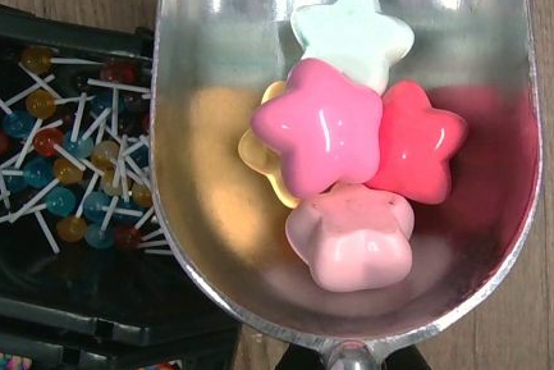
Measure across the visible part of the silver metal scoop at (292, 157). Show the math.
Real span ≈ 6.1 cm
Endpoints: (152, 157), (540, 157)
Apparent span = 540 - 152 = 388 px
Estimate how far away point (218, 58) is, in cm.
9.8
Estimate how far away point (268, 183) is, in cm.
10.0
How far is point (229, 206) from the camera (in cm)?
9.3
